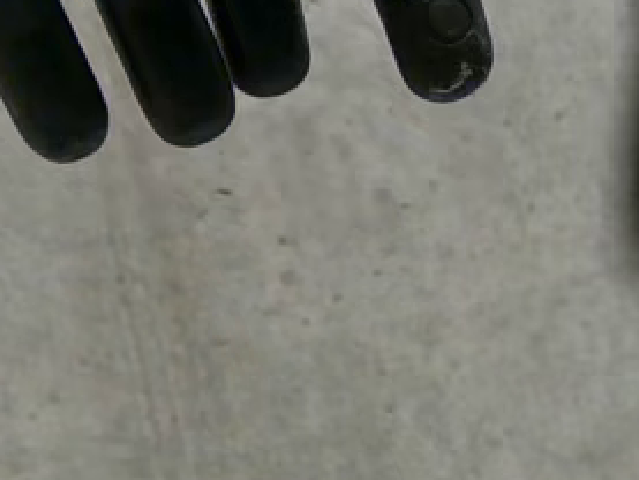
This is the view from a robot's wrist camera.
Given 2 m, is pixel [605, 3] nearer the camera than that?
Yes.
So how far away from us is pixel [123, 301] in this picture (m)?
Its depth is about 0.62 m.
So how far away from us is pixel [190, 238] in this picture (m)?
It's about 0.64 m away.
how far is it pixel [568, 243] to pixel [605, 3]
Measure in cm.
I get 25 cm.
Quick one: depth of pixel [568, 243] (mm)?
I'd say 765 mm.
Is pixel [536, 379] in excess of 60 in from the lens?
No.
